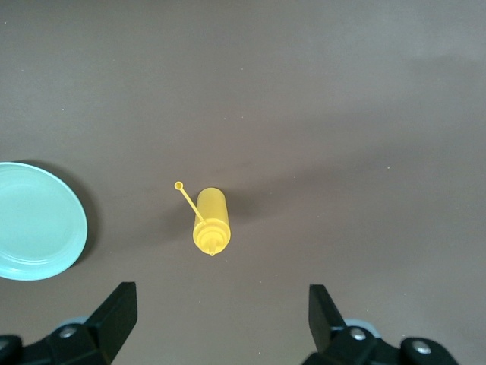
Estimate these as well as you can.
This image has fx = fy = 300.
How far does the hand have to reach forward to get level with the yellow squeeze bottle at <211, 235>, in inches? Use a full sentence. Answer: The remaining forward travel before the fingers are even with the yellow squeeze bottle at <211, 235> is 7.6 in.
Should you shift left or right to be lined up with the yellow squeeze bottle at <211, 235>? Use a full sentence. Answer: The yellow squeeze bottle at <211, 235> is positioned to the gripper's left.
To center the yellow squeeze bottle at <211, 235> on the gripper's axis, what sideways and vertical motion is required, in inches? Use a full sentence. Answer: To line the gripper up with the yellow squeeze bottle at <211, 235> in its own frame, it should move 1.1 in to the left and 1.0 in down.
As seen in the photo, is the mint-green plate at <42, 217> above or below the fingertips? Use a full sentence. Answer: The mint-green plate at <42, 217> appears above the fingertips in the photo.
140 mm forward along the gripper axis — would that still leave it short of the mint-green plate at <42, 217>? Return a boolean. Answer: true
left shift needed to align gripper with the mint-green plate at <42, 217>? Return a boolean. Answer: true
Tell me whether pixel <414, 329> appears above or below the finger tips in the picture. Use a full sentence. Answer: Pixel <414, 329> appears below the finger tips in the picture.
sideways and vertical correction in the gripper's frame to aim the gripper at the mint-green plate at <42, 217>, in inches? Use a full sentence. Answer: The alignment correction needed for the mint-green plate at <42, 217> in the gripper's own frame is 12.5 in to the left and 1.2 in down.
